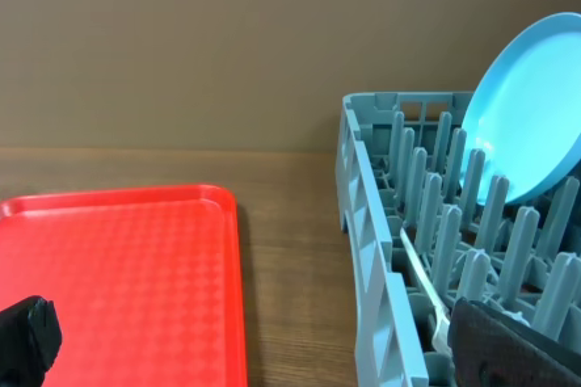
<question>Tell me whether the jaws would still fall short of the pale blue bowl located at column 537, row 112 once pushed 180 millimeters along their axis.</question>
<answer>Yes</answer>
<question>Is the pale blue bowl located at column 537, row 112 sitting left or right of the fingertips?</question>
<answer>Right</answer>
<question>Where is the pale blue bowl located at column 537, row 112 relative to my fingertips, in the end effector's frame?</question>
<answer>Right 267 millimeters, down 51 millimeters, forward 315 millimeters</answer>
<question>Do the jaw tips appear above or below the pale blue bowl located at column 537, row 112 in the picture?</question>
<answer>Below</answer>
